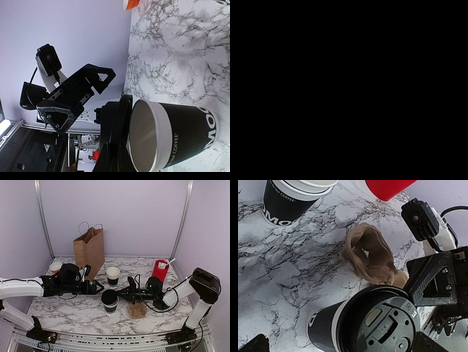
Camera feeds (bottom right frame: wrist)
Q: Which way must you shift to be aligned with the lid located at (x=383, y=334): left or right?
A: right
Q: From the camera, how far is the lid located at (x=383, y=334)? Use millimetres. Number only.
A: 137
